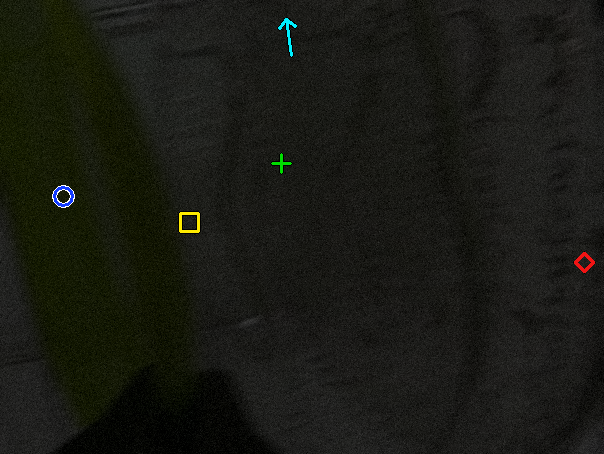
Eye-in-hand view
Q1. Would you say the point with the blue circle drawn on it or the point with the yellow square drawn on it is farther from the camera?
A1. The point with the yellow square drawn on it.

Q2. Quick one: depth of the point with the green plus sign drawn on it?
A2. 20.8cm.

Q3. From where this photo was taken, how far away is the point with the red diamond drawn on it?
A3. 12.6cm.

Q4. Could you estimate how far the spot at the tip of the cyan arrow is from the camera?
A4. 18.8cm.

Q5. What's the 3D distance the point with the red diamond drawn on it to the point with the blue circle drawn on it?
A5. 13.7cm.

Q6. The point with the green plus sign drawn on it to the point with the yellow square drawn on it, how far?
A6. 5.6cm.

